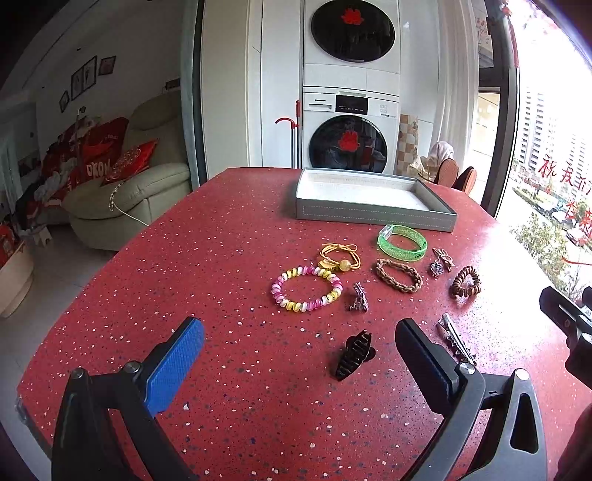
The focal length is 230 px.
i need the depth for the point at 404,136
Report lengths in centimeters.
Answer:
124.1 cm
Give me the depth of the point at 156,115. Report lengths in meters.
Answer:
1.242 m
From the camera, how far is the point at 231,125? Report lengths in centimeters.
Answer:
101.9 cm
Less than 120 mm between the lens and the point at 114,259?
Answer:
No
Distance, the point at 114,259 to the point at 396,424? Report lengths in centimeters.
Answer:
40.8 cm
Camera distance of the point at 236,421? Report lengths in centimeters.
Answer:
12.3 cm
